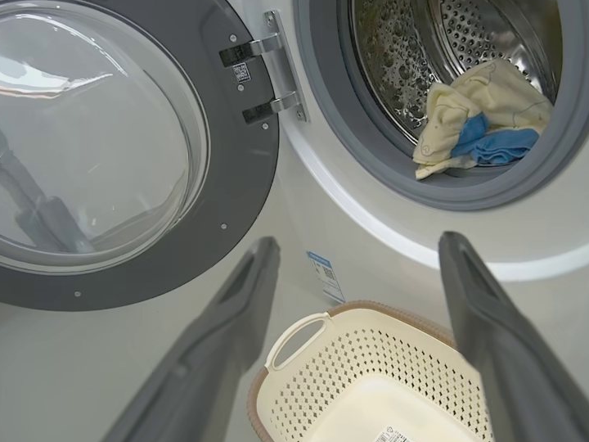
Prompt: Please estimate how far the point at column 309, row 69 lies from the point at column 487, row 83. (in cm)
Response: 20.1 centimetres

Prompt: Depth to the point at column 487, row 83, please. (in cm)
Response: 40.1 centimetres

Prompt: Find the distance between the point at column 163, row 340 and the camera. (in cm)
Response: 85.3 centimetres

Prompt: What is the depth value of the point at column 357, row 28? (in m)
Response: 0.466 metres

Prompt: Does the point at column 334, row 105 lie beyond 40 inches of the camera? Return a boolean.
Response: false

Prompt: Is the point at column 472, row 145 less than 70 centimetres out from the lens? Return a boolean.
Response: true

